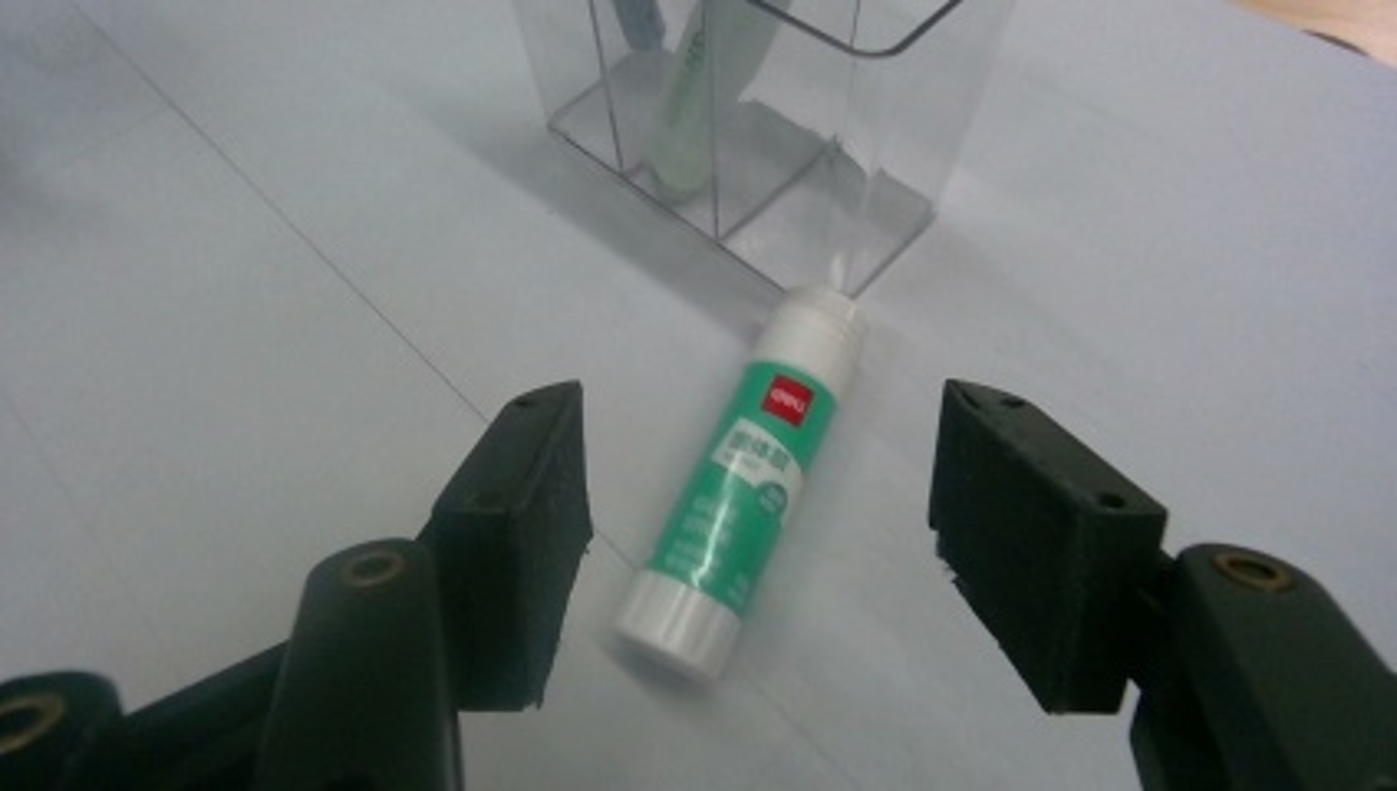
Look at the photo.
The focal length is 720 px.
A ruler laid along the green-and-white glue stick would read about 10 cm.
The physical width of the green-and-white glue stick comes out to 2 cm.
